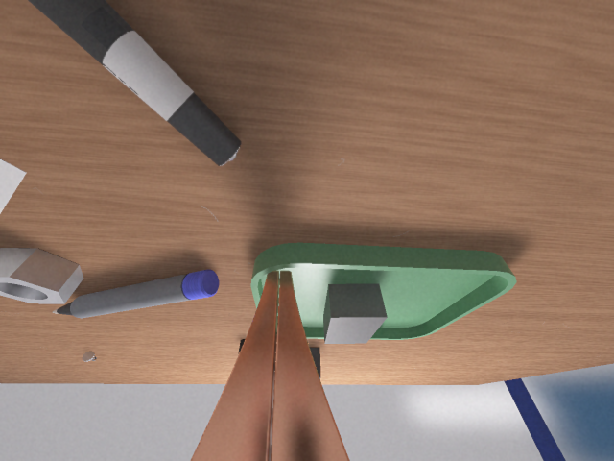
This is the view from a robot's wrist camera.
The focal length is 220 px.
> Quick one: depth of the block at (352, 313) (centimetres)?
Roughly 12.7 centimetres
> Quick one: depth of the nut at (37, 276) (centimetres)?
Roughly 11.0 centimetres
> Quick one: depth of the tray at (401, 291) (centimetres)?
Roughly 14.8 centimetres
> Quick one: depth of the bolt at (89, 356) (centimetres)?
Roughly 28.3 centimetres
> Quick one: depth of the marker at (144, 295) (centimetres)?
Roughly 12.8 centimetres
> Quick one: depth of point (96, 199) (centimetres)?
Roughly 8.8 centimetres
